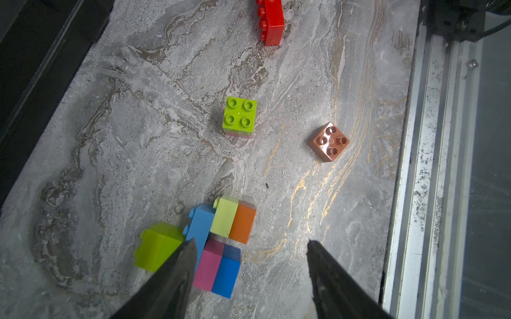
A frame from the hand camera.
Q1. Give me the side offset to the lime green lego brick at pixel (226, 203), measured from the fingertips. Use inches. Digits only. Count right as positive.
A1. -1

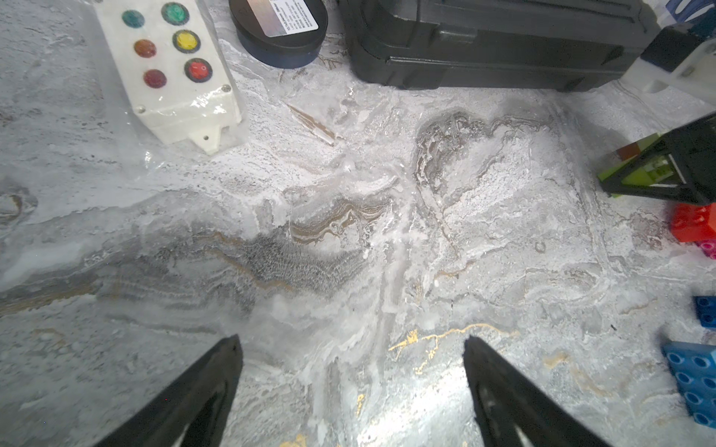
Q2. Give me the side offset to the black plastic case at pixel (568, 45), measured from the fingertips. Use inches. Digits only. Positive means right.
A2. 8

